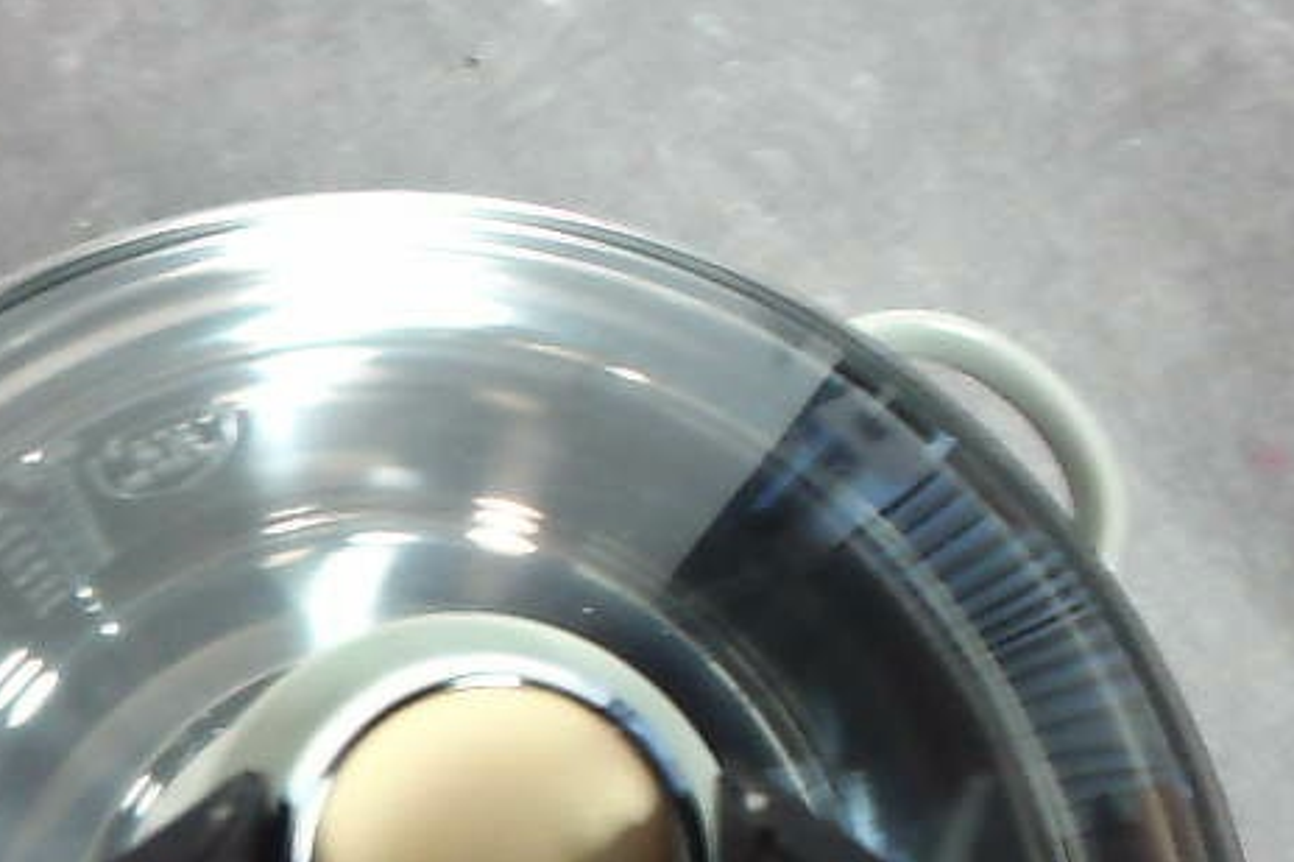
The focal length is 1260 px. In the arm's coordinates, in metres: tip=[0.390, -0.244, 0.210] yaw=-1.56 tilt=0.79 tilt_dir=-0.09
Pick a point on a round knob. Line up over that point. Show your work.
Round knob: at (500, 857)
Going straight down, the gripper lands at: (491, 809)
Offset right in the picture ≈ 0.000 m
Offset up in the picture ≈ -0.007 m
Picture right, in the arm's axes = (cos(yaw), sin(yaw)) = (cos(-1.56), sin(-1.56)) = (0.011, -1.000)
Picture up, in the arm's axes = (-sin(yaw), cos(yaw)) = (1.000, 0.011)
Move = offset right × picture right + offset up × picture up = 0.000 × (0.011, -1.000) + (-0.007) × (1.000, 0.011) = (-0.007, 0.000) m
Target = tip + move = (0.390, -0.244) + (-0.007, 0.000) = (0.383, -0.244) m
Length of the move = √((-0.007)² + 0.000²) = 0.007 m
Lined up already (within 0.02 m)? 0.007 < 0.02, so yes
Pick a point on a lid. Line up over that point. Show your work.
Lid: at (232, 442)
Going straight down, the gripper lands at: (491, 809)
Offset right in the picture ≈ -0.037 m
Offset up in the picture ≈ 0.071 m
Picture right, in the arm's axes = (cos(yaw), sin(yaw)) = (cos(-1.56), sin(-1.56)) = (0.011, -1.000)
Picture up, in the arm's axes = (-sin(yaw), cos(yaw)) = (1.000, 0.011)
Move = offset right × picture right + offset up × picture up = -0.037 × (0.011, -1.000) + 0.071 × (1.000, 0.011) = (0.071, 0.038) m
Target = tip + move = (0.390, -0.244) + (0.071, 0.038) = (0.461, -0.206) m
Length of the move = √(0.071² + 0.038²) = 0.081 m
Lined up already (within 0.02 m)? 0.081 ≥ 0.02, so no
